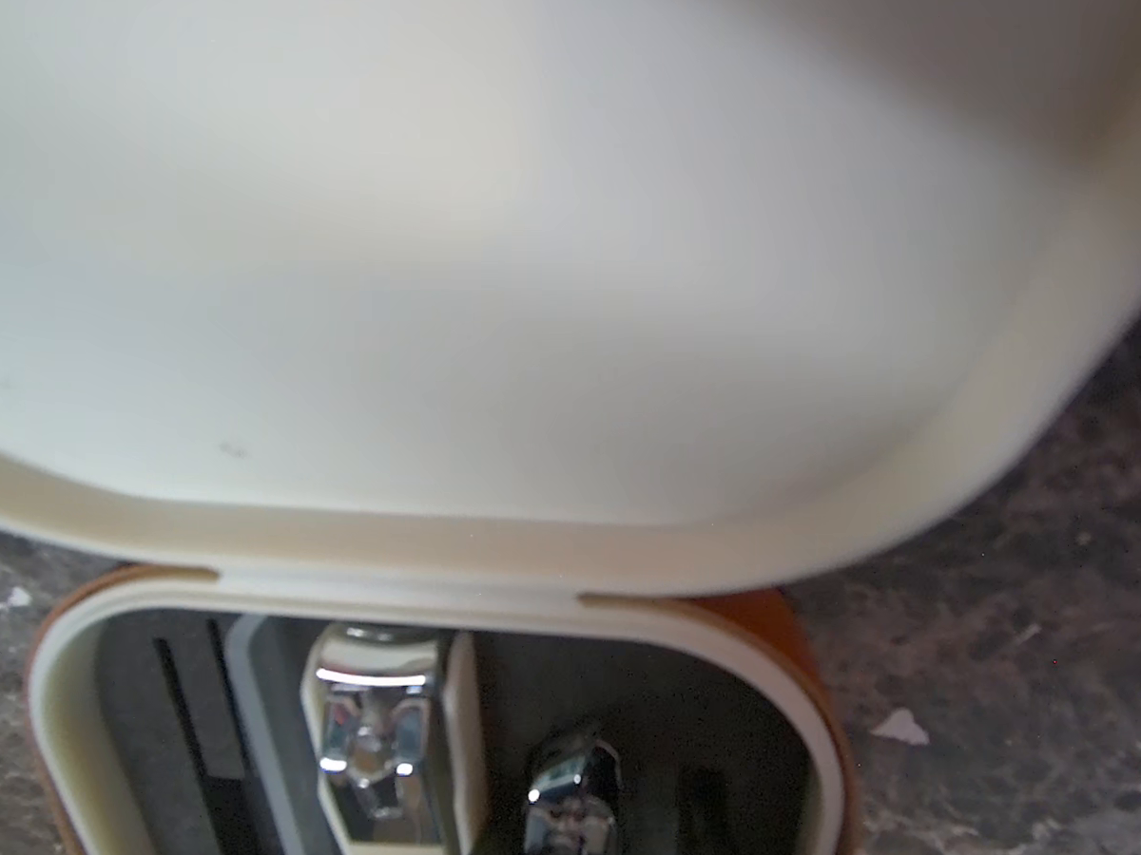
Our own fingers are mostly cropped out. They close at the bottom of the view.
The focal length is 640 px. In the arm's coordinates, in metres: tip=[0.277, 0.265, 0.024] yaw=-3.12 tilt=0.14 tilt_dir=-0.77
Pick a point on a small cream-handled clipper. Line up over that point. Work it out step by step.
Small cream-handled clipper: pixel (390, 681)
Going straight down, the gripper lands at: (598, 845)
Error right in the picture ≈ -0.023 m
Error up in the picture ≈ 0.035 m
Picture right, in the arm's axes = (cos(yaw), sin(yaw)) = (cos(-3.12), sin(-3.12)) = (-1.000, -0.022)
Picture up, in the arm's axes = (-sin(yaw), cos(yaw)) = (0.022, -1.000)
Move = error right · picture right + error up · picture up = -0.023 · (-1.000, -0.022) + 0.035 · (0.022, -1.000) = (0.024, -0.034) m
Goal = tip + move = (0.277, 0.265) + (0.024, -0.034) = (0.301, 0.231) m
Length of the move = √(0.024² + (-0.034)²) = 0.042 m
Lined up before moving (within 0.02 m)? 0.042 ≥ 0.02, so no
